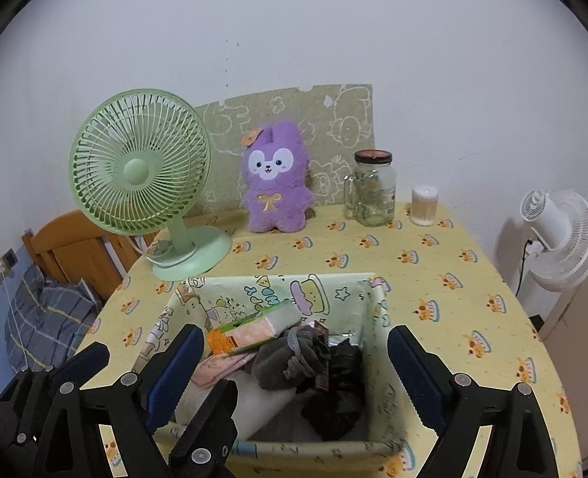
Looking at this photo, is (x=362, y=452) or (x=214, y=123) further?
(x=214, y=123)

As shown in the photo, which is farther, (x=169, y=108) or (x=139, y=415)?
(x=169, y=108)

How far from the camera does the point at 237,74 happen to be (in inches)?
17.12

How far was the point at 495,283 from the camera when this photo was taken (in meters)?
0.288

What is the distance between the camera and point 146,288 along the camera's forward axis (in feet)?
1.293

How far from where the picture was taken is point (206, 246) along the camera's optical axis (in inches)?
17.79

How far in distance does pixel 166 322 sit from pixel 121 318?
0.232 meters

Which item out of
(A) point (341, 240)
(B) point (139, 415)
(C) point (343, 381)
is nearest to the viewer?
(B) point (139, 415)

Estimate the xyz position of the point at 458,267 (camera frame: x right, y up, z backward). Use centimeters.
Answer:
(26.6, -4.1, -33.4)

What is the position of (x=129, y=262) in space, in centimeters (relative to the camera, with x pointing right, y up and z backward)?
(-53.7, -6.5, -67.7)

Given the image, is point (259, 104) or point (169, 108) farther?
point (259, 104)

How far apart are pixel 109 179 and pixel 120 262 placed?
0.601m

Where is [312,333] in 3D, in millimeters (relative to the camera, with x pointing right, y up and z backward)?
(14, -73, -181)

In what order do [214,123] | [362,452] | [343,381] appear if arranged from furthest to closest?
[214,123] → [343,381] → [362,452]

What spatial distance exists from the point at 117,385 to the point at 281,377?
0.128 metres

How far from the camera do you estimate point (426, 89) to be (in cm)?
41.7

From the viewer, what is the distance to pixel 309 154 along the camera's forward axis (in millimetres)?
526

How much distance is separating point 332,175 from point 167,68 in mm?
474

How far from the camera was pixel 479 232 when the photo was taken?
582 mm

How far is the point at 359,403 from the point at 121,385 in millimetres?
163

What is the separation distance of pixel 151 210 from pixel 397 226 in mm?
439

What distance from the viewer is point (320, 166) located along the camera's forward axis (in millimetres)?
539

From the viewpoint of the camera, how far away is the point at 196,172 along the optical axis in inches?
13.15
